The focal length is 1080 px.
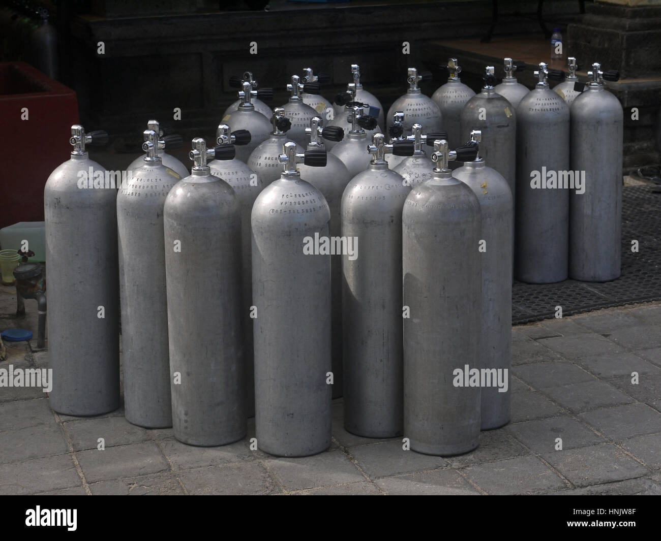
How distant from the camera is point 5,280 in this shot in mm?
6371

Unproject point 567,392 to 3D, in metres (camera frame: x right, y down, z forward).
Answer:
(1.05, 0.54, 4.78)

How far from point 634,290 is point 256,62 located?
214 inches

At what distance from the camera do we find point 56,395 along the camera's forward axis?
456cm

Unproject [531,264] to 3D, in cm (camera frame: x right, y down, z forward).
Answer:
(117, -3, 629)

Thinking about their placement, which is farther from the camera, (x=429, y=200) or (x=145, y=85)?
(x=145, y=85)

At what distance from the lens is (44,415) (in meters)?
4.57

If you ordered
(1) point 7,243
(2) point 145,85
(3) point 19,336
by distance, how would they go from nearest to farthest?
(3) point 19,336 → (1) point 7,243 → (2) point 145,85

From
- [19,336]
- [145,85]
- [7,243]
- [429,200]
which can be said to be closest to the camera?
[429,200]

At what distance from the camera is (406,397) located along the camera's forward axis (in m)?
4.14

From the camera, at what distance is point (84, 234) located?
4.34 meters

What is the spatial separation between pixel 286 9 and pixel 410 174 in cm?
668

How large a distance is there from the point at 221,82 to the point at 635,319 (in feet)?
19.1

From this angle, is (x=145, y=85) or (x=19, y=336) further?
(x=145, y=85)

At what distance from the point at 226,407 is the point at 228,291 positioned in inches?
18.2

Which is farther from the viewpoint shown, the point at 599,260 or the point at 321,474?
the point at 599,260

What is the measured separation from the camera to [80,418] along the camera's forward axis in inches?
178

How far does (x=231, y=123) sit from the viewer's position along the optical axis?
5.30 m

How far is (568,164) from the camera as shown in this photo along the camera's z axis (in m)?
6.18

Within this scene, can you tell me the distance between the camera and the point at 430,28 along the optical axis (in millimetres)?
11086

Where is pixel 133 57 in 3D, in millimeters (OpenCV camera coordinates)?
(-1830, -1989, 10039)

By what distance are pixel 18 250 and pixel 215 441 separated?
9.46ft
